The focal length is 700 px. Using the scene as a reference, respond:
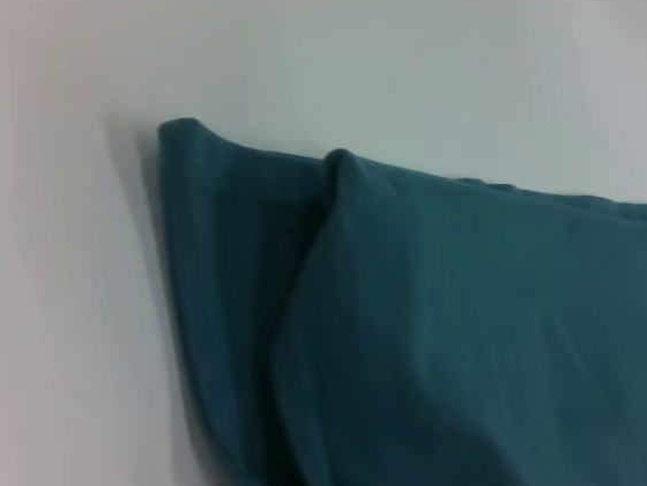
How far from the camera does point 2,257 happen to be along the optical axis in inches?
6.95

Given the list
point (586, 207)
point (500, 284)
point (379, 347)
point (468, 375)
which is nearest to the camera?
point (379, 347)

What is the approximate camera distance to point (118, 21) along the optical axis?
23.3 cm

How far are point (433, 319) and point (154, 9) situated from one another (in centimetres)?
14.8

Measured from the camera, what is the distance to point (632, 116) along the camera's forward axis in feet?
1.653

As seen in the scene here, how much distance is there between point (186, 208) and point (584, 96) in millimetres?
335

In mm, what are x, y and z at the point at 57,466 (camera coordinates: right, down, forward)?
(-63, 53, 165)

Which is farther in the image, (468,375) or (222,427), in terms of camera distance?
(468,375)

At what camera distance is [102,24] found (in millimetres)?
228

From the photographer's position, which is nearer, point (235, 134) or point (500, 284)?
point (235, 134)

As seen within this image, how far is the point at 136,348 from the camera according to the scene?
0.623 feet

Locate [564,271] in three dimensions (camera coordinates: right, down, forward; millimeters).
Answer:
(118, 14, 349)

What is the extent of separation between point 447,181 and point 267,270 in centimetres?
12.2

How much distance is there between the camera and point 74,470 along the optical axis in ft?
0.548

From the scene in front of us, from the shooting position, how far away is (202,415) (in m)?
0.195

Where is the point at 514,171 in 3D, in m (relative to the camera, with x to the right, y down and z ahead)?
(0.097, -0.036, 0.364)

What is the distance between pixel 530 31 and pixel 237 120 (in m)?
0.271

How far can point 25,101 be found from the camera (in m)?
0.199

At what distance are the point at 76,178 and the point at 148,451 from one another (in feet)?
0.257

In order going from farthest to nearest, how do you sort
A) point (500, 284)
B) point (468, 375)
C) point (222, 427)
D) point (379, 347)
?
point (500, 284), point (468, 375), point (379, 347), point (222, 427)

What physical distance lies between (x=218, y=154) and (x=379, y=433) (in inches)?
4.04

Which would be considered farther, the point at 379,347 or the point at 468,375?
the point at 468,375

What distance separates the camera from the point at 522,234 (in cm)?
33.8
